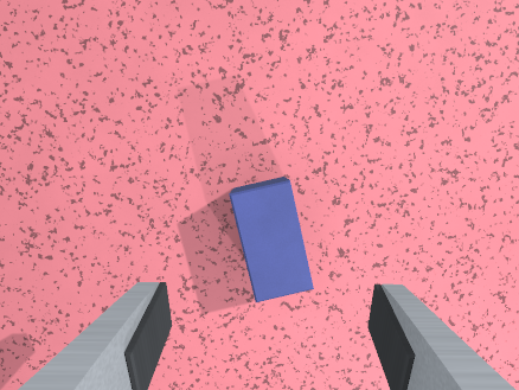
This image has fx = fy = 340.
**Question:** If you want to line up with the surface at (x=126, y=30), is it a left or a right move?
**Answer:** Left.

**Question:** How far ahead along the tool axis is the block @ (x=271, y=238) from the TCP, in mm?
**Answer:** About 89 millimeters.

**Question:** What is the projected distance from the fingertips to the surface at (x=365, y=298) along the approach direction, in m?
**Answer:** About 0.120 meters.

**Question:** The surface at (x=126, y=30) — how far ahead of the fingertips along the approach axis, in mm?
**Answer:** About 162 millimeters.

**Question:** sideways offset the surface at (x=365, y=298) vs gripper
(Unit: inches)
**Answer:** Right: 2.8 inches.

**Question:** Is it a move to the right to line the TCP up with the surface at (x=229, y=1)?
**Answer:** No.

